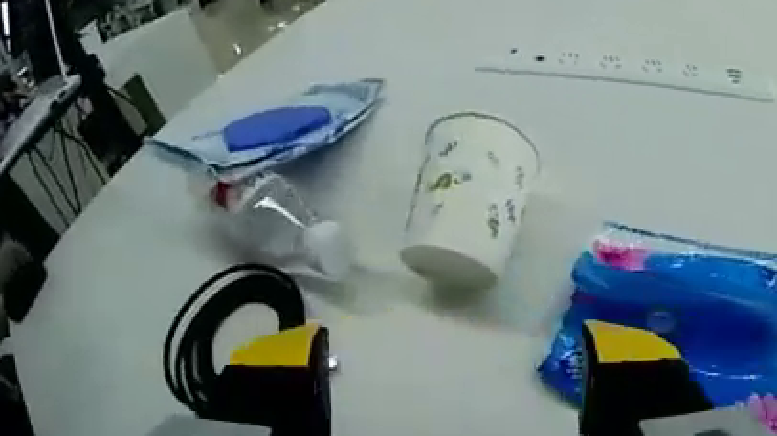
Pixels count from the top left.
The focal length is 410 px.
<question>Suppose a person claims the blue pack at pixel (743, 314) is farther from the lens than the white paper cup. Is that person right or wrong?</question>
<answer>wrong</answer>
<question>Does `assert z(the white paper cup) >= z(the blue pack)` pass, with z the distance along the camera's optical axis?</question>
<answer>yes</answer>
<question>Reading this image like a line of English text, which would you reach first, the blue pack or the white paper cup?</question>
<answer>the white paper cup</answer>
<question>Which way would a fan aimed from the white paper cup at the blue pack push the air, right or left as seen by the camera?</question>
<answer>right</answer>
